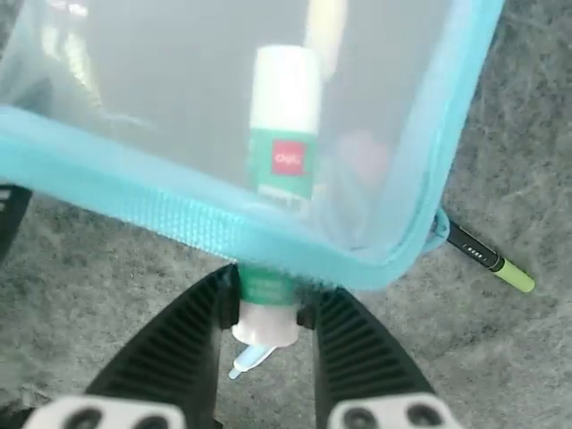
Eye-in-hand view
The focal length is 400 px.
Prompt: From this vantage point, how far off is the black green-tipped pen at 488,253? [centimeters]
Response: About 22.3 centimeters

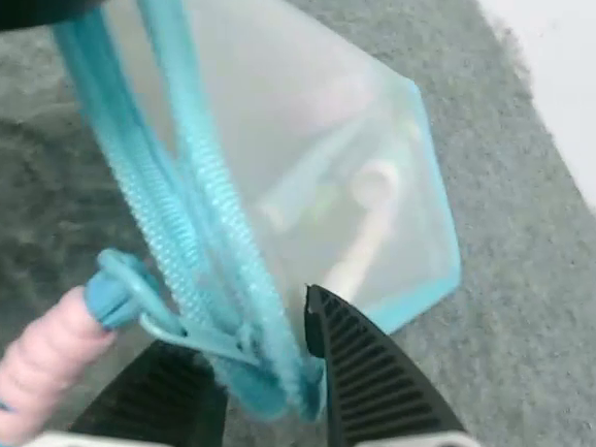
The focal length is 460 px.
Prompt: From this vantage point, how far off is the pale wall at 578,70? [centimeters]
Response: About 37.8 centimeters

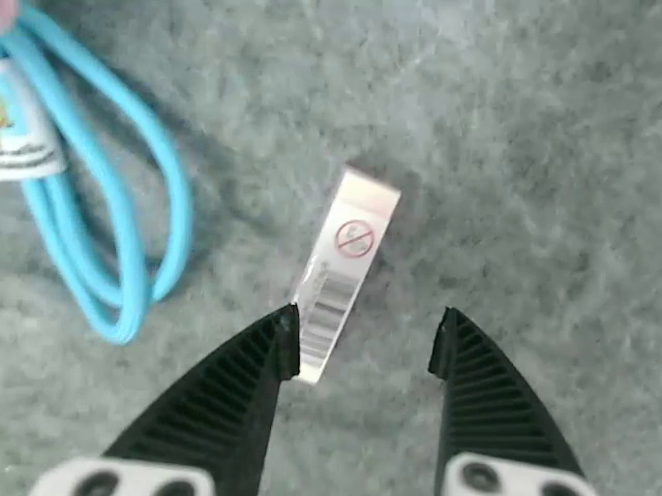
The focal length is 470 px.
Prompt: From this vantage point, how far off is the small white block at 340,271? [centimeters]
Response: About 15.0 centimeters

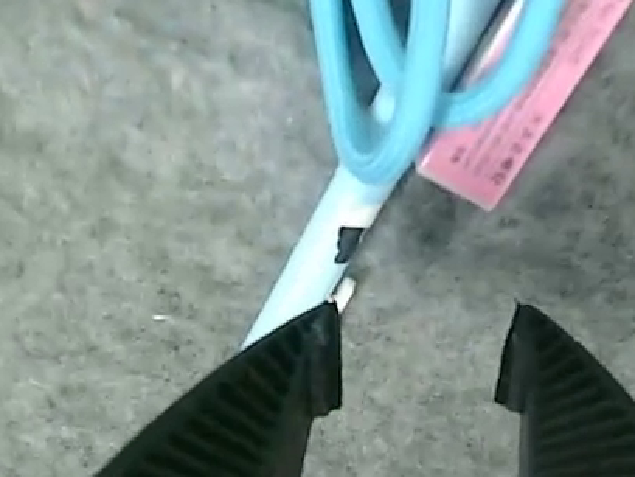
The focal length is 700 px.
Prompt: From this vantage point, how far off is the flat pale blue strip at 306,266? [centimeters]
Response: About 15.5 centimeters

